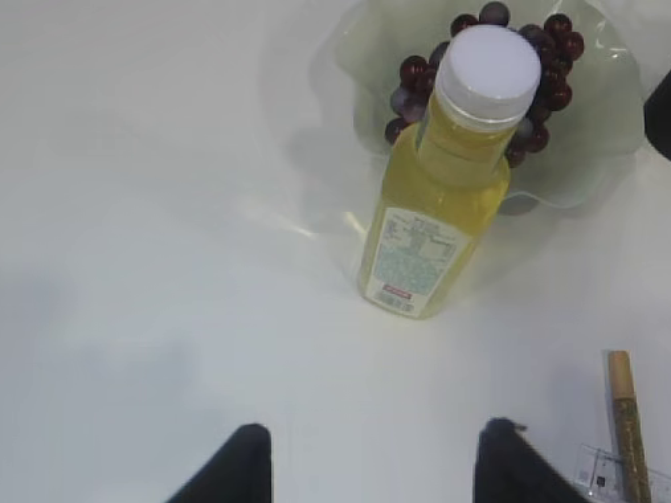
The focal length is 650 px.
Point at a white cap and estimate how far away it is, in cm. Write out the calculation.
Location: (489, 73)
Opposite edges: (469, 128), (506, 28)
Size in the image = sqrt((506 - 469)^2 + (128 - 28)^2) = 107 px
Real size ≈ 4.2 cm
Distance = focal length * real size / size in the image = 650 * 4.2 / 107 = 25.5 cm
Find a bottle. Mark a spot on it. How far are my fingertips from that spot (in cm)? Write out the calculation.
Where the fingertips would meet: pixel (374, 467), depth ≈ 12.0 cm
Bottle: pixel (447, 175), depth ≈ 30.1 cm
Forward = object depth - fingertip depth = 30.1 - 12.0 = 18.1 cm
Right of the fingertips ≈ 3.7 cm
Down from the fingertips ≈ -8.8 cm
Straight-line distance = sqrt(forward^2 + right^2 + down^2) = sqrt(18.1^2 + 3.7^2 + (-8.8)^2) = 20.5 cm
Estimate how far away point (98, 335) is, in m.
0.405
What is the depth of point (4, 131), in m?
0.455
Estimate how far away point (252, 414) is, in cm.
39.6
